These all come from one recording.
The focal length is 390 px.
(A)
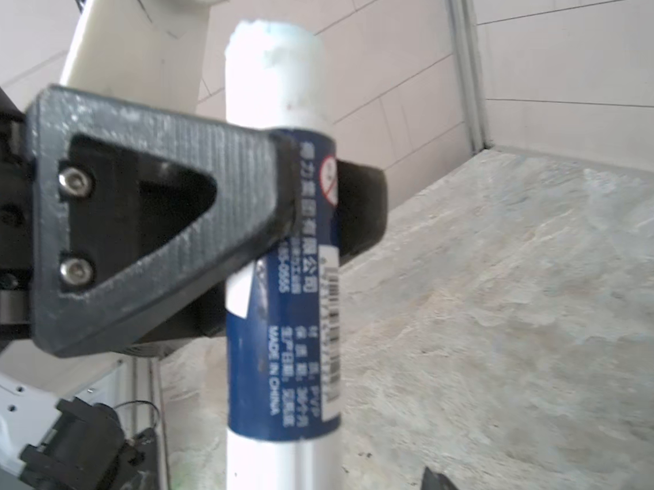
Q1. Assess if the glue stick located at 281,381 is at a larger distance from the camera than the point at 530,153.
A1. no

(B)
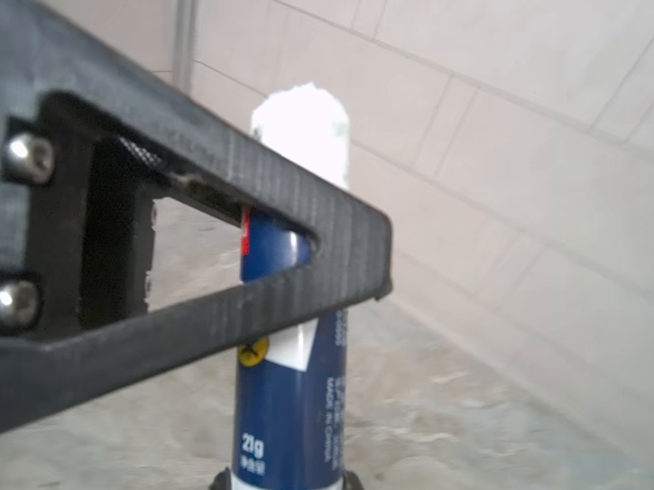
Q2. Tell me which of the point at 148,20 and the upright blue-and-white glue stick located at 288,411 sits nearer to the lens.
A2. upright blue-and-white glue stick located at 288,411

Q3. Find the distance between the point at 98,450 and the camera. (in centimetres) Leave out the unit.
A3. 33.9

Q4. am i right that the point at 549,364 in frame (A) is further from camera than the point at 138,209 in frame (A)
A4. yes

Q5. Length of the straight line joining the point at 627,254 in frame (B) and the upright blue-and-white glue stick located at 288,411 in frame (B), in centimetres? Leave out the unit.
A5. 59.3

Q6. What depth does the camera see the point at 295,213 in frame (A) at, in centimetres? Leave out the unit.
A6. 7.0

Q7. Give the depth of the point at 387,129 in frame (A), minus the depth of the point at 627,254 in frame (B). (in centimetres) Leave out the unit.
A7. 23.5

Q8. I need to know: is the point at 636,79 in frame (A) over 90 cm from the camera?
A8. no

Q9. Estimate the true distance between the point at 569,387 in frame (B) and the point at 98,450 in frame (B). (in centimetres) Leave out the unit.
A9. 64.4

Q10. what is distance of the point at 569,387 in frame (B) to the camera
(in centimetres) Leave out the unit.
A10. 61.4

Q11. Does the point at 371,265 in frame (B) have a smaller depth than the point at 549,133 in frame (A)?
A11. yes

